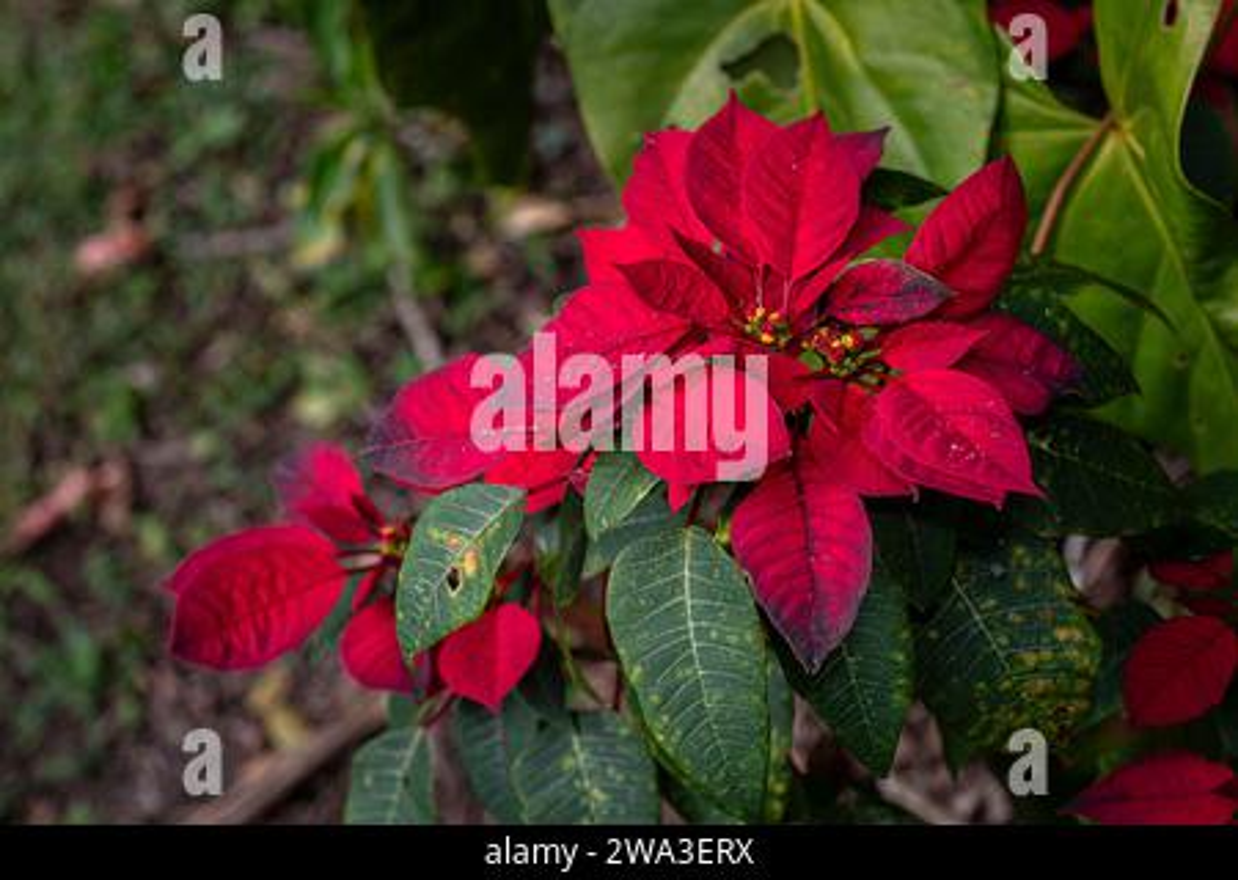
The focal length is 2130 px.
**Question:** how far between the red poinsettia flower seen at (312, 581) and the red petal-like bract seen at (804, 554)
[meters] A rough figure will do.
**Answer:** Around 0.21 meters

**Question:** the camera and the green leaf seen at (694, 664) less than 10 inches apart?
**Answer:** Nope

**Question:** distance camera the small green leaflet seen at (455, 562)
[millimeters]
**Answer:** Around 728 millimeters

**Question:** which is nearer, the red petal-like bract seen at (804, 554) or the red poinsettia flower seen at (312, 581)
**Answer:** The red petal-like bract

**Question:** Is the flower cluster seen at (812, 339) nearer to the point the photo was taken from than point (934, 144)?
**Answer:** Yep

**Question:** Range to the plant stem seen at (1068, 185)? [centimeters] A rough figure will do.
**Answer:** Around 93 centimeters

